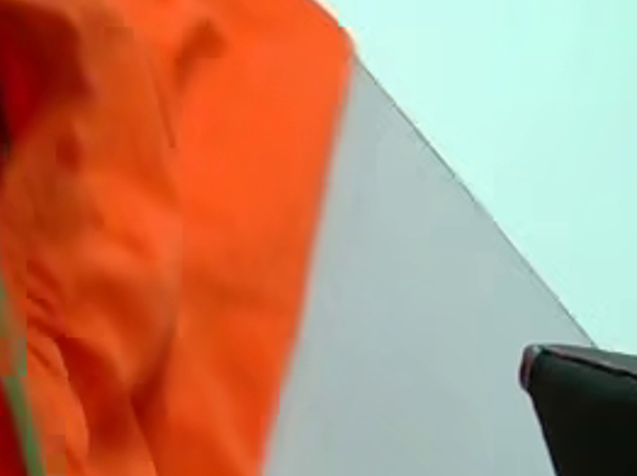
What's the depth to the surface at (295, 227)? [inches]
around 15.3 in
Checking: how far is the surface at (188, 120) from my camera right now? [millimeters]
around 396 mm
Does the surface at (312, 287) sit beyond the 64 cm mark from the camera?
no
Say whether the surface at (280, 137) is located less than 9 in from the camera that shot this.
no
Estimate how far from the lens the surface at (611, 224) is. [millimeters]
around 467 mm
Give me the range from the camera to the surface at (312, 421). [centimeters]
around 36.5 cm
